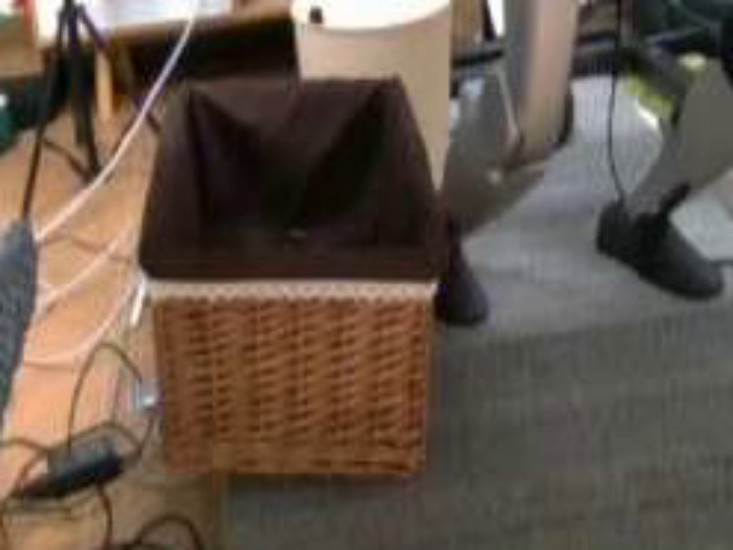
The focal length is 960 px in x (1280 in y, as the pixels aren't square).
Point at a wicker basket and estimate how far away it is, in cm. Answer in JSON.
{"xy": [291, 377], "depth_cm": 101.3}
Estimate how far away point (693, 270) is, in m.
1.29
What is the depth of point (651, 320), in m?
1.25
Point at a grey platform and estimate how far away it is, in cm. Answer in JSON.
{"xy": [628, 436], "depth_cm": 108.0}
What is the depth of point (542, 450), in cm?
107.5
